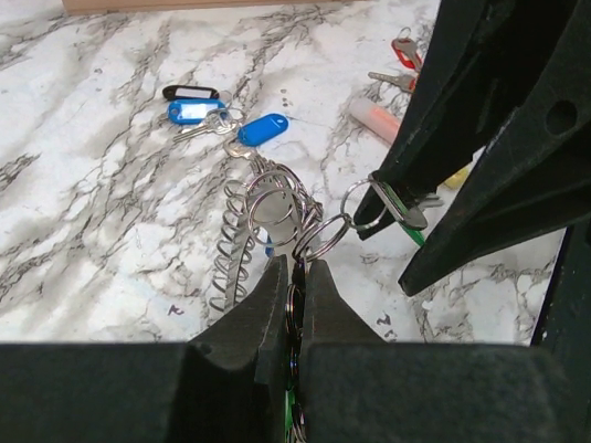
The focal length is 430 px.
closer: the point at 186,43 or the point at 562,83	the point at 562,83
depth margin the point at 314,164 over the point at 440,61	8.5 inches
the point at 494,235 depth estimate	6.3 inches
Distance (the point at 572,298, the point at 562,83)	10.2 inches
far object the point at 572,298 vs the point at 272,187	the point at 572,298
